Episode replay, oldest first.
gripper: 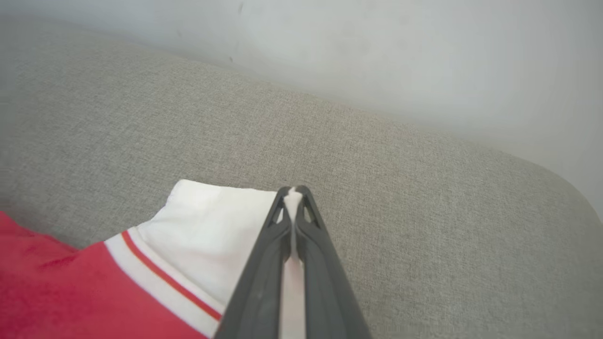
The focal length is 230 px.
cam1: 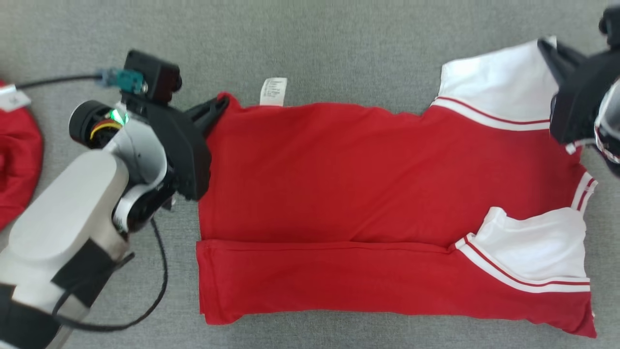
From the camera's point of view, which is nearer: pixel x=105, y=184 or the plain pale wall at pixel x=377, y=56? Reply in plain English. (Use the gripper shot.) Of pixel x=105, y=184 and the plain pale wall at pixel x=377, y=56, the lower depth value goes to pixel x=105, y=184.
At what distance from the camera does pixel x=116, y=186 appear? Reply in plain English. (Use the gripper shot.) The depth at pixel x=116, y=186 is 172 mm.
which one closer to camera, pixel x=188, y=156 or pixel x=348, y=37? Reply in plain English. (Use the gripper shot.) Between pixel x=188, y=156 and pixel x=348, y=37, the one more in the foreground is pixel x=188, y=156.
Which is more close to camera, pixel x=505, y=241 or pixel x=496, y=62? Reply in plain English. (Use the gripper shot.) Of pixel x=505, y=241 and pixel x=496, y=62, nearest the camera position is pixel x=505, y=241.
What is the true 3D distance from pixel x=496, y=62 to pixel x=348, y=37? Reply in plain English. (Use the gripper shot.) Straight-line distance, pixel x=496, y=62 to pixel x=348, y=37: 179 mm.
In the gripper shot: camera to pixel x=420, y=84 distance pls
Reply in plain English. The depth of pixel x=420, y=84 is 314 mm.
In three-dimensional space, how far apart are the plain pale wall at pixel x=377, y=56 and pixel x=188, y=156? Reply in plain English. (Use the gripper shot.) From the plain pale wall at pixel x=377, y=56 to pixel x=188, y=156 it is 266 mm.
